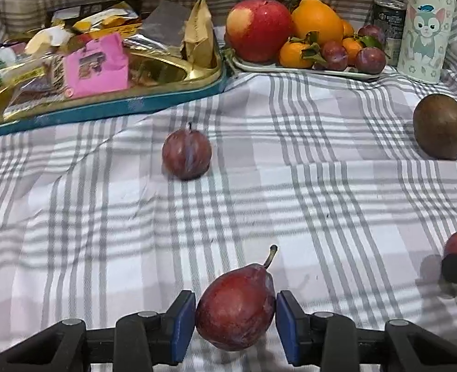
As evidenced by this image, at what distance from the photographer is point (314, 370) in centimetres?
18.0

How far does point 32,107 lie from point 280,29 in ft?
0.90

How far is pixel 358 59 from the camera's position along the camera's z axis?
0.37 m

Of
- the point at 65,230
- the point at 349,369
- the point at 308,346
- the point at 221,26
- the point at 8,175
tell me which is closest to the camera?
the point at 349,369

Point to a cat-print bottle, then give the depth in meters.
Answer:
(427, 15), 0.348 meters

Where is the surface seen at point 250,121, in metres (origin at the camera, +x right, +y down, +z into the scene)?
(0.021, -0.061, 0.325)

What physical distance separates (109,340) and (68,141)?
26.0 cm

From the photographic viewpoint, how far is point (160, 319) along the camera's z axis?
0.11 m

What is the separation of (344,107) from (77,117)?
272 millimetres

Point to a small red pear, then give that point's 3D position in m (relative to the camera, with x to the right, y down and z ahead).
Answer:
[234, 312], at (0.002, 0.051, 0.131)

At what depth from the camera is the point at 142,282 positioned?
0.715ft

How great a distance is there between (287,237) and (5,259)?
8.41 inches

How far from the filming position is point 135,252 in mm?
233

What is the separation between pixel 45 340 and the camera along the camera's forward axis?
0.08m

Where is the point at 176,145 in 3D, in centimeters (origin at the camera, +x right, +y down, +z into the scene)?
(-4.0, -3.1, 26.4)

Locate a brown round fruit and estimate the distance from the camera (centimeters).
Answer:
[441, 126], 27.8 centimeters

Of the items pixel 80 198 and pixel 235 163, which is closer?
pixel 80 198

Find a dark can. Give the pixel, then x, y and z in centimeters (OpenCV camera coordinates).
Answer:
(389,25), at (22.1, -23.0, 40.9)

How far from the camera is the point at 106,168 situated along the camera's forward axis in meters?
0.28

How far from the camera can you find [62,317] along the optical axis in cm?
19.8

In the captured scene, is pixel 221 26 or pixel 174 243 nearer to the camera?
pixel 174 243

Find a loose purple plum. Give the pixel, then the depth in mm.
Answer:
(186, 151), 263 mm

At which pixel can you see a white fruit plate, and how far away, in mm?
(347, 73), 373 mm
